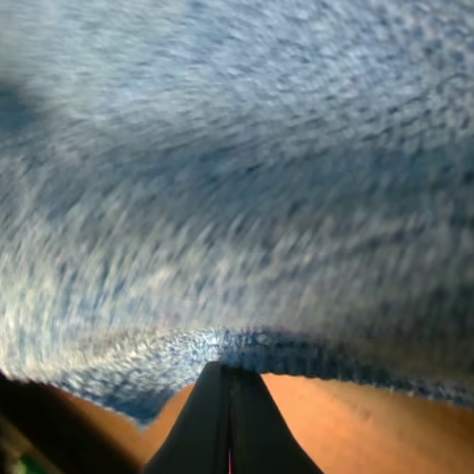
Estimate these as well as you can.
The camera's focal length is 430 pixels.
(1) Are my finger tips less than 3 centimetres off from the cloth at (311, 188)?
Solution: no
